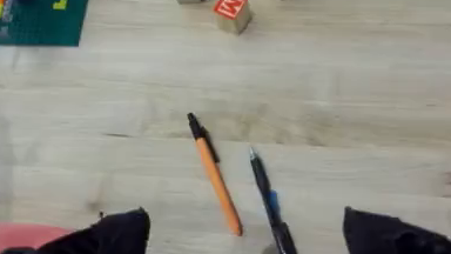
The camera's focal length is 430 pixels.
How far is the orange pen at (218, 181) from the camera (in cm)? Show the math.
Physical size ≈ 14.6 cm
Edges: (192, 113), (239, 235)
Size in pixels = √((239 - 192)² + (235 - 113)²) = 131 px
Depth = focal length · physical size / size in pixels = 430 · 14.6 / 131 = 47.9 cm
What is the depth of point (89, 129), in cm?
49.9
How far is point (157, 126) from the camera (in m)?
0.486
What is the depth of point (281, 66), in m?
0.480
